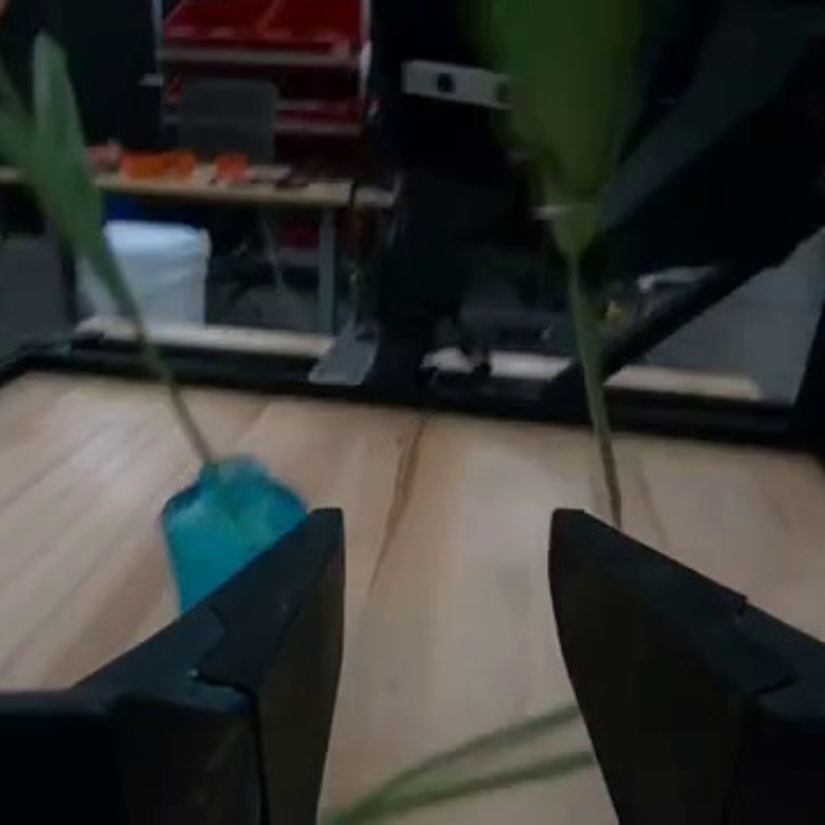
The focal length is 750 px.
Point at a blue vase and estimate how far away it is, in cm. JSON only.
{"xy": [228, 516], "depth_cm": 34.3}
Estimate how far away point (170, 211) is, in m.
2.84
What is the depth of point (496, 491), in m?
0.55
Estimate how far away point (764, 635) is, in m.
0.07
